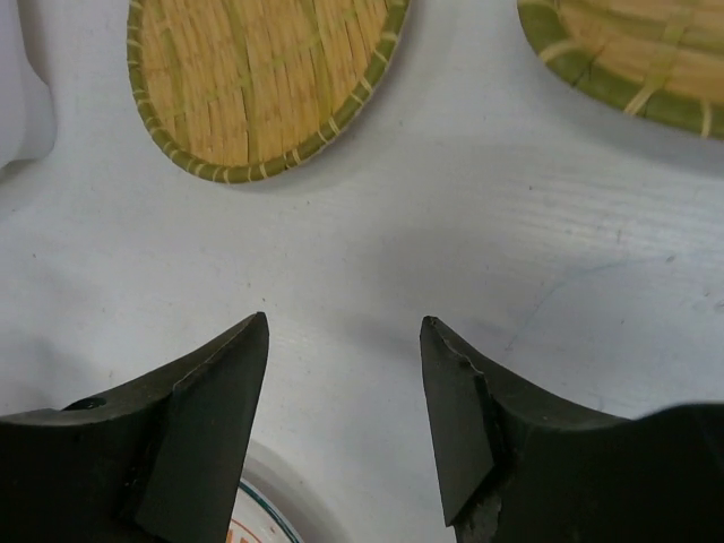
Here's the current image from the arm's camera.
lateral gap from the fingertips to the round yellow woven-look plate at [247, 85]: left 5.7 cm
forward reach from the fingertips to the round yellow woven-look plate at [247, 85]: 14.9 cm
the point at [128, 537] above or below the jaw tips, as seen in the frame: below
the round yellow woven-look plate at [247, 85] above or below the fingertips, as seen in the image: above
